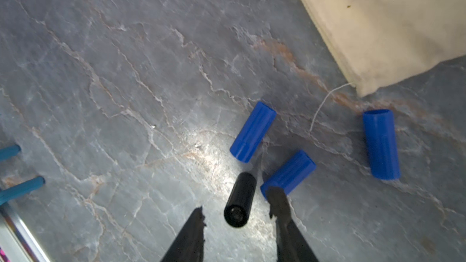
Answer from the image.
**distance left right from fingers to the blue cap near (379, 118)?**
right 74 mm

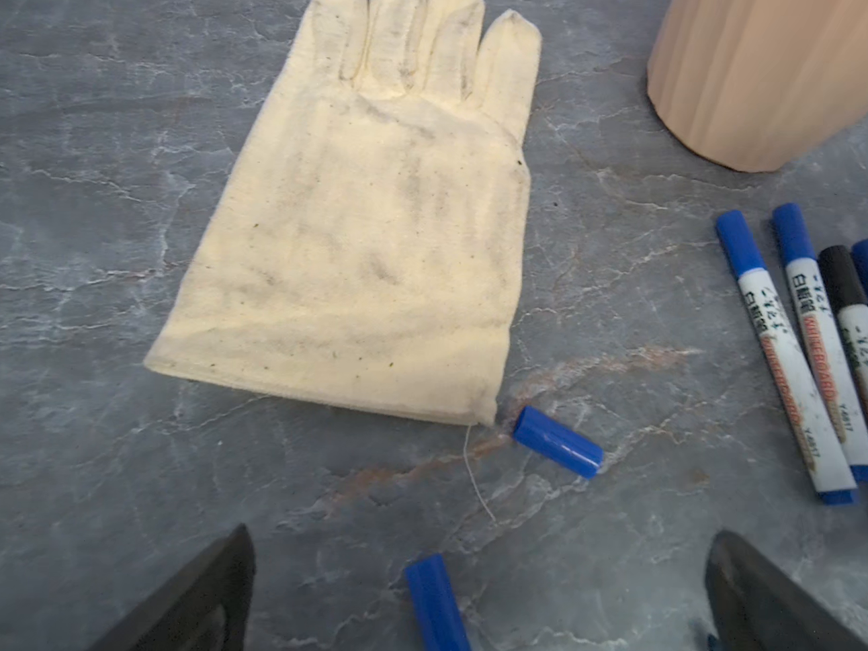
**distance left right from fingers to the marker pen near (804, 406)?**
right 153 mm

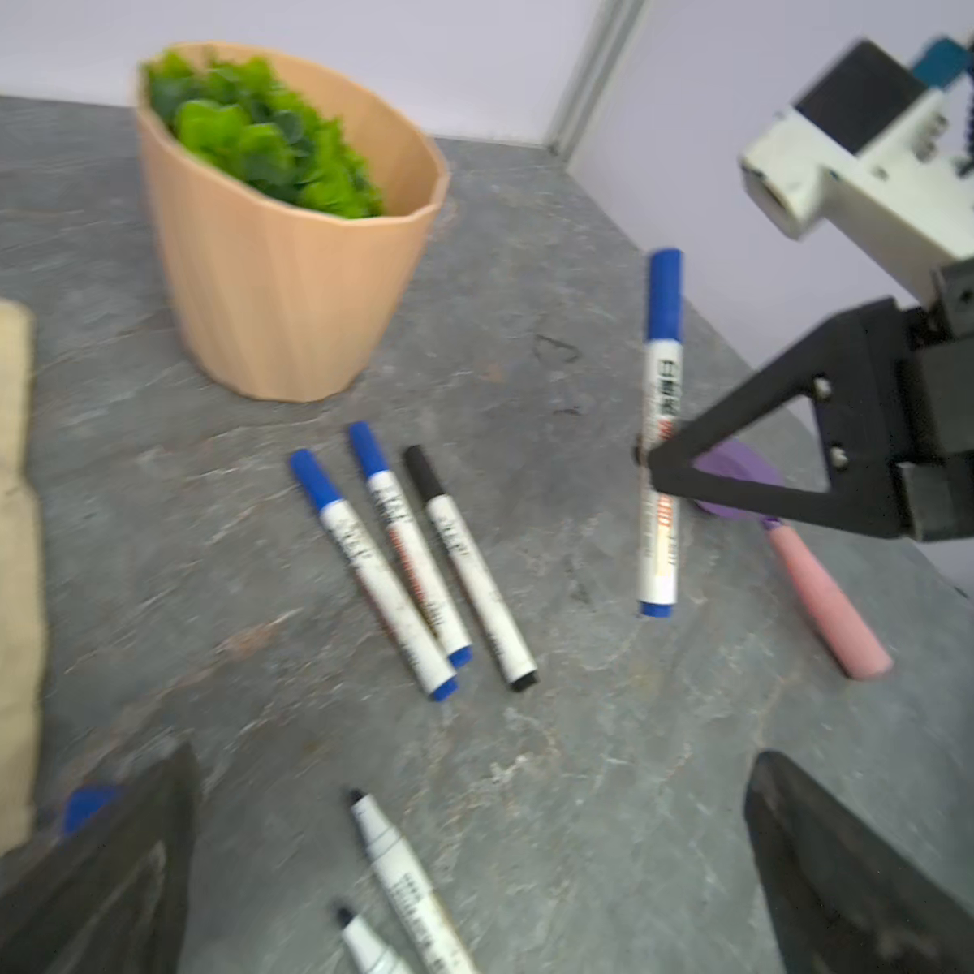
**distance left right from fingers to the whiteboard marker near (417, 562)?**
left 17 mm

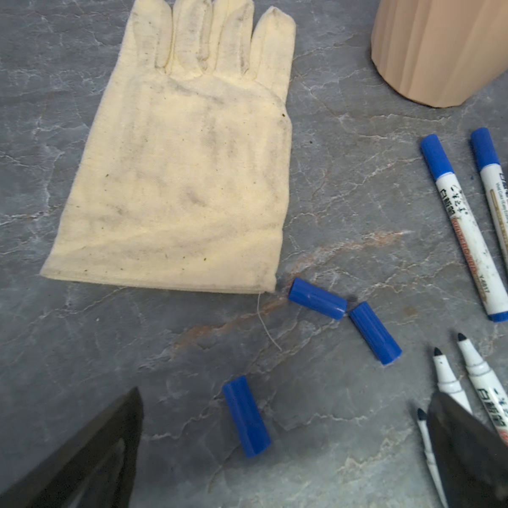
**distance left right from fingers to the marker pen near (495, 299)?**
right 145 mm

